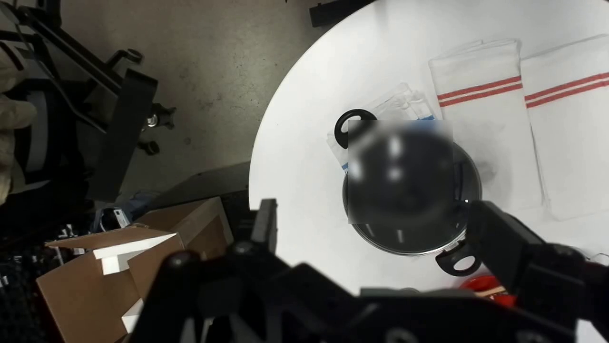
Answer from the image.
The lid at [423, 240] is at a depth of 26.7 inches.
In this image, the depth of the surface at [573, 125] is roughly 26.2 inches.
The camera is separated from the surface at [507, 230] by 5.1 inches.
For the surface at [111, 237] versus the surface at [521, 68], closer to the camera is the surface at [521, 68].
